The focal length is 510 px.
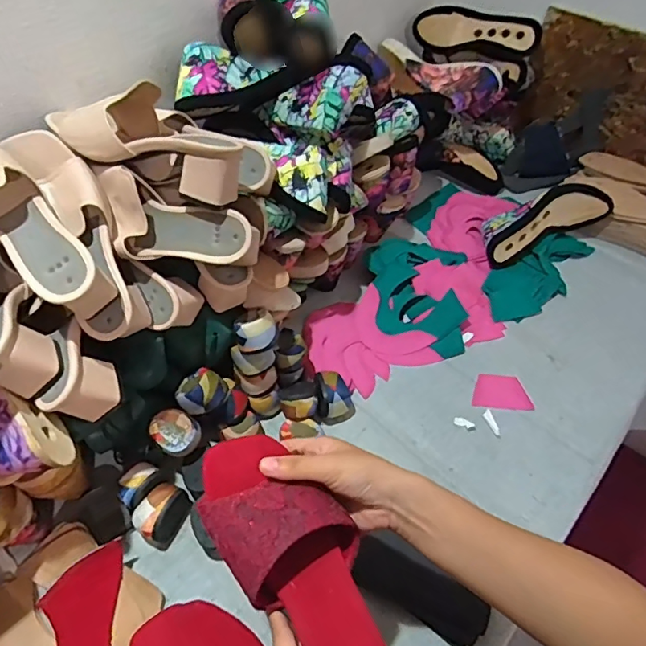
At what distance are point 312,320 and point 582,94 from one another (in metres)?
0.699

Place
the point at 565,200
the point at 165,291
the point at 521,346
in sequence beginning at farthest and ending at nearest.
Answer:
the point at 565,200 > the point at 521,346 > the point at 165,291

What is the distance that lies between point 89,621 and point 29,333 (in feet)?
1.012

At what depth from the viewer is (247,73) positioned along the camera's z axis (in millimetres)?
660

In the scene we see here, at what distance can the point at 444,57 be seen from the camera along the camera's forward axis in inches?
41.13

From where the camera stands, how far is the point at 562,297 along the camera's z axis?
32.34 inches

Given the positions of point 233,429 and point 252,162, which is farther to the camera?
point 233,429

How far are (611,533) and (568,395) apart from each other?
120.9 cm

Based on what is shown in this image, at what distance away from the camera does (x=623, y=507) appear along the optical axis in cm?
155.0

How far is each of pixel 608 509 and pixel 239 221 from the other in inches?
63.23

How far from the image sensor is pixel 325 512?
0.382 m

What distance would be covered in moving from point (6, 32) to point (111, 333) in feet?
1.061

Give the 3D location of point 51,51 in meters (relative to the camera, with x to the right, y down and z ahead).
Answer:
(-0.300, -0.299, 0.558)

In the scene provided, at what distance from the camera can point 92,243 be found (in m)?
0.528

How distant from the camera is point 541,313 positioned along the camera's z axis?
2.628 feet

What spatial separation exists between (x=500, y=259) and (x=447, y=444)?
34.1cm

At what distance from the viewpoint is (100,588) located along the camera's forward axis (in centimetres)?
54.1

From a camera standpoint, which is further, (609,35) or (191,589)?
(609,35)

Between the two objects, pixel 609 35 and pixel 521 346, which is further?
pixel 609 35

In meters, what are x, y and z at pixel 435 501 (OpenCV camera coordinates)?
(0.086, 0.136, 0.385)

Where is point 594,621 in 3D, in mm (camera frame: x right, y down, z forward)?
(177, 194, 330)

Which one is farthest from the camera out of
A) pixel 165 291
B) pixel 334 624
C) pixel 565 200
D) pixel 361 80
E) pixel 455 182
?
pixel 455 182

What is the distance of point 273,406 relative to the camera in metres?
0.686
